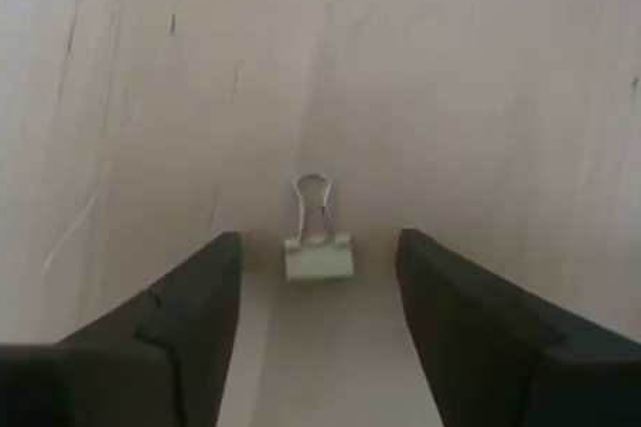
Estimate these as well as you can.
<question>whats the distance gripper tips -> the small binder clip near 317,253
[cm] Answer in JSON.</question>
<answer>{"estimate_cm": 0.7}</answer>
